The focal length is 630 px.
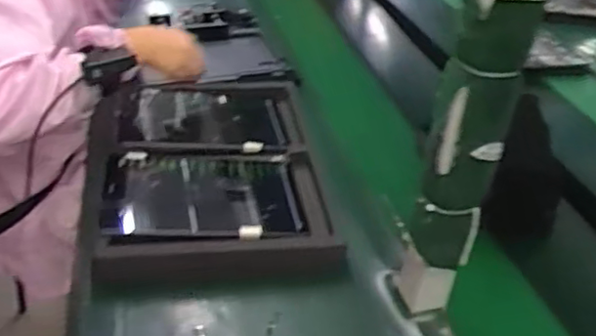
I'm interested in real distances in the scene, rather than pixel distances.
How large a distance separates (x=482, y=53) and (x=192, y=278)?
392 mm

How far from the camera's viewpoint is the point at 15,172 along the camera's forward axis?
3.317 feet

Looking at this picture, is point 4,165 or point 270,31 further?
point 270,31

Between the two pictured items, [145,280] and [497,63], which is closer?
[497,63]

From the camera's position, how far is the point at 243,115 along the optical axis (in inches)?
39.82

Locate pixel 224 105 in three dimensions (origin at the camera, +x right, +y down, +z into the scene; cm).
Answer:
(-11.9, -10.0, 102.4)

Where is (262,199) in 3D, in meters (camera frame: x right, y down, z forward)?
(-0.047, 0.042, 0.828)

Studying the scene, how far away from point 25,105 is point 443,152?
1.673ft

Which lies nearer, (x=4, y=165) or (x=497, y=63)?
(x=497, y=63)

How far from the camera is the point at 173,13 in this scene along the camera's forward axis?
128.5 cm

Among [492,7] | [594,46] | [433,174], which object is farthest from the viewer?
[594,46]

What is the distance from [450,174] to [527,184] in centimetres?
29.3

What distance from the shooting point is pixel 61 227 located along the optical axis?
1076mm

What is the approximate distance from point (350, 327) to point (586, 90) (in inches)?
35.61

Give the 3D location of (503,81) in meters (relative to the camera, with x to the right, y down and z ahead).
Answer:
(0.174, -0.073, 0.534)

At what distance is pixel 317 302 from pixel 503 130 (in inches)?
11.10

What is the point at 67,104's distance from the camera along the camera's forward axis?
2.579 feet

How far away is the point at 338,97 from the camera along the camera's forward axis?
1.130 meters

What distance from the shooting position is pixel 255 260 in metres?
0.725

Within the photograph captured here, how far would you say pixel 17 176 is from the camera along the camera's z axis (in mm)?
1016

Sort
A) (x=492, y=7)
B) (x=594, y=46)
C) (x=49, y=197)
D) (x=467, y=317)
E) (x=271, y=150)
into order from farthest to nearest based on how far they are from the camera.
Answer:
(x=594, y=46) > (x=49, y=197) > (x=271, y=150) > (x=467, y=317) > (x=492, y=7)

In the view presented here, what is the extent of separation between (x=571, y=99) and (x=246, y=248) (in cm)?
88.5

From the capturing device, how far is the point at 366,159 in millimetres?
977
